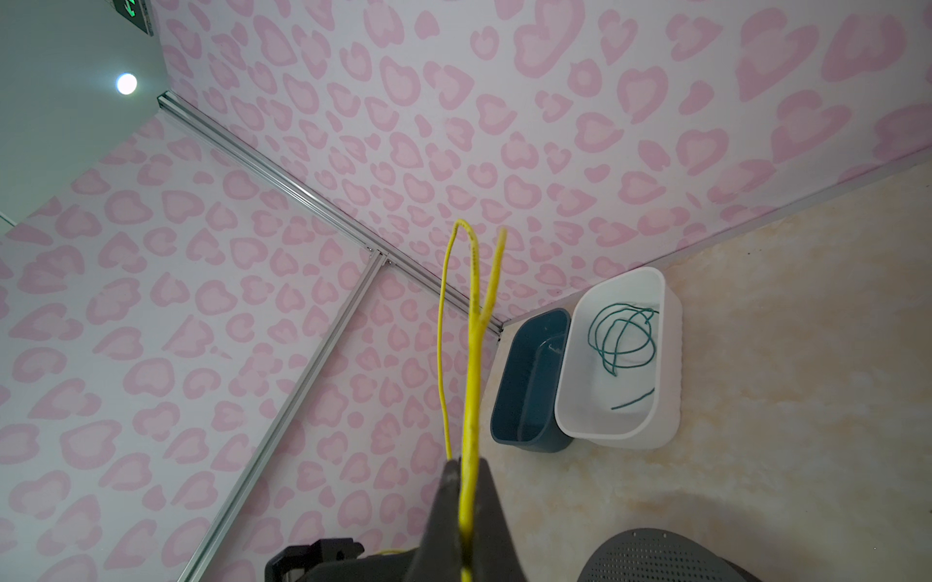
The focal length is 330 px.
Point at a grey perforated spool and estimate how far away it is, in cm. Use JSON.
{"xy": [645, 554], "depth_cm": 30.3}
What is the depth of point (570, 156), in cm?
50.9
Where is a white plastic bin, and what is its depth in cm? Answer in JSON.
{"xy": [639, 289], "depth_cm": 51.8}
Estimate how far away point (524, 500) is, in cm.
54.2
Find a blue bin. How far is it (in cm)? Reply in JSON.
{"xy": [525, 427], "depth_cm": 62.6}
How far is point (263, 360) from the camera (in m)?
0.70
